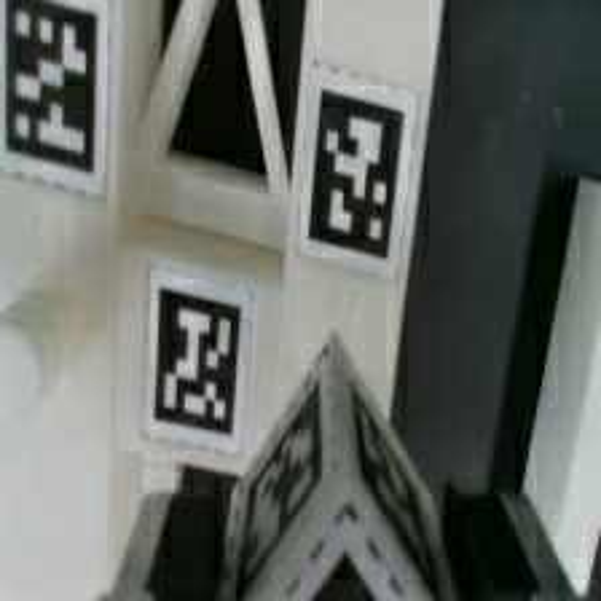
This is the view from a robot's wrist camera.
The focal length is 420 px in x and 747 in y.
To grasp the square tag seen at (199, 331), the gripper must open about 2.5 centimeters.
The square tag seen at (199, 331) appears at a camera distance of 10.5 centimeters.
